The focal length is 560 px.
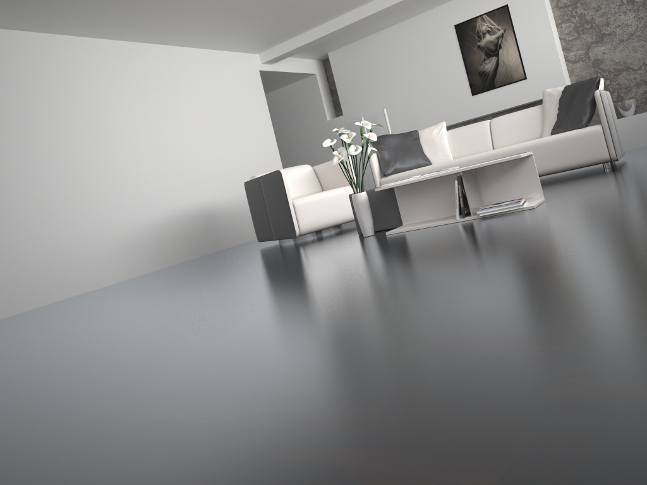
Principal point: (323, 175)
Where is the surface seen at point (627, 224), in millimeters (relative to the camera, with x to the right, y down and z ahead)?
(1103, 177, 2016)

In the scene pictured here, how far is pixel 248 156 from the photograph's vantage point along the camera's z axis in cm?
728

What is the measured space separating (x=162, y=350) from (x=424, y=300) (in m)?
0.87

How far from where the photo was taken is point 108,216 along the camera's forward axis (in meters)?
5.47

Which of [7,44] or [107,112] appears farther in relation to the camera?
[107,112]

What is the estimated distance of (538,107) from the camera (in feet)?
17.9

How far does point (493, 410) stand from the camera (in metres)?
0.83

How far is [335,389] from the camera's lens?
1.07 m

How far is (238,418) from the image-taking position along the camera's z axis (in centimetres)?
105

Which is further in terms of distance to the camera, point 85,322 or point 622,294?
point 85,322

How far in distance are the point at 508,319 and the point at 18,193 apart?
4.71 meters

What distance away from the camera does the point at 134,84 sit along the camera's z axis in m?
6.06

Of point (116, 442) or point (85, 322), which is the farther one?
point (85, 322)

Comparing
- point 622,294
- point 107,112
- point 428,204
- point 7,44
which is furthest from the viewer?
point 107,112

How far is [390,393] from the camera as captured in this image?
990mm

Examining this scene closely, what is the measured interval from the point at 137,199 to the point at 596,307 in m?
5.24

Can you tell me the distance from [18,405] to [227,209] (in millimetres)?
5220

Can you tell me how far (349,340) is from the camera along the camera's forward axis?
4.58 ft

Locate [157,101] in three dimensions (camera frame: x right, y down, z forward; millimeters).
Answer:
(-1869, -839, 6268)

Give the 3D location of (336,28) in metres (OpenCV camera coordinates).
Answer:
(0.17, -1.89, 7.13)

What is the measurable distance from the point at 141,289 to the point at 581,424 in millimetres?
3805

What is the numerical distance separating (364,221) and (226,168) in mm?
3399

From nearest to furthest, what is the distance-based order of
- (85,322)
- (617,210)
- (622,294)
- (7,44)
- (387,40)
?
(622,294)
(617,210)
(85,322)
(7,44)
(387,40)
